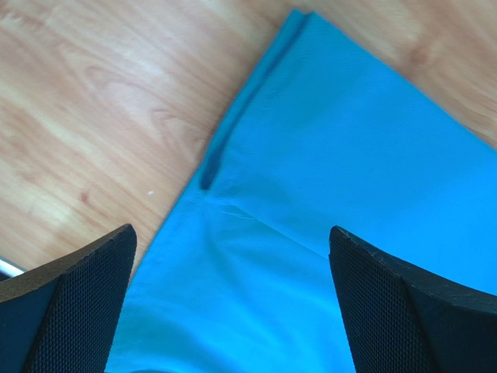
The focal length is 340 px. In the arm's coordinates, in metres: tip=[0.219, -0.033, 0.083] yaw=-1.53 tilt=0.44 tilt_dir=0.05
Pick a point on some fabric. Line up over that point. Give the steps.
Fabric: pixel (338, 152)
Spot straight below the gripper: (233, 167)
Offset right in the image ≈ 0.068 m
Offset up in the image ≈ 0.012 m
Image right, in the arm's axes = (cos(yaw), sin(yaw)) = (cos(-1.53), sin(-1.53)) = (0.041, -0.999)
Image up, in the arm's axes = (-sin(yaw), cos(yaw)) = (0.999, 0.041)
Move = offset right × image right + offset up × image up = 0.068 × (0.041, -0.999) + 0.012 × (0.999, 0.041) = (0.015, -0.067) m
Target = tip + move = (0.219, -0.033) + (0.015, -0.067) = (0.234, -0.100) m
Length of the move = √(0.015² + (-0.067)²) = 0.069 m
Lined up to begin with (within 0.02 m)? 0.069 ≥ 0.02, so no
